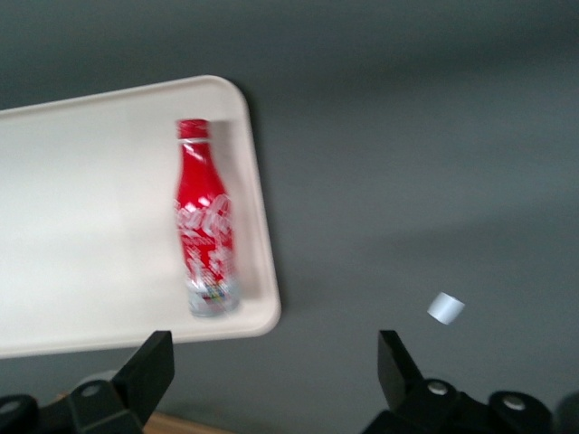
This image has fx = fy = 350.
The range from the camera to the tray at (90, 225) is 37.0 centimetres.
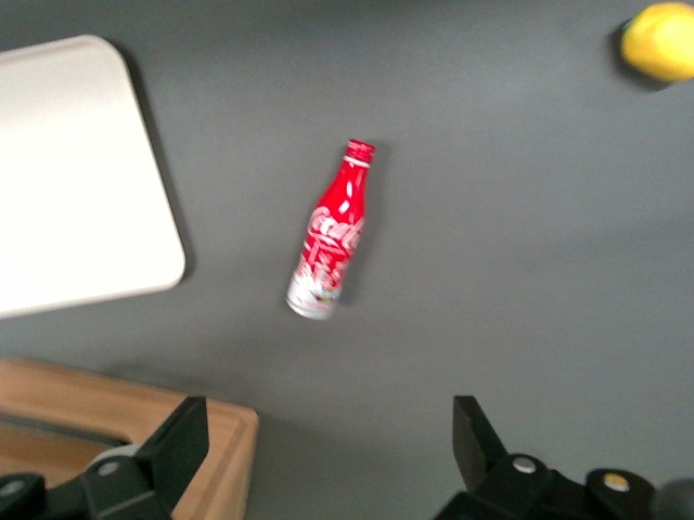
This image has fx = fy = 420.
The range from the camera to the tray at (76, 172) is 44.9 centimetres.
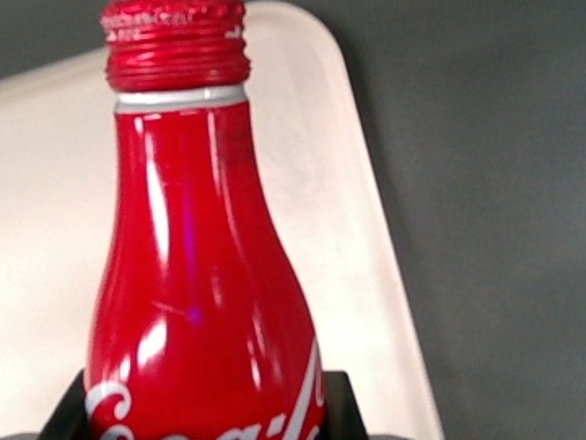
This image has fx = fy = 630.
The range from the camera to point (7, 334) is 29.9 centimetres.
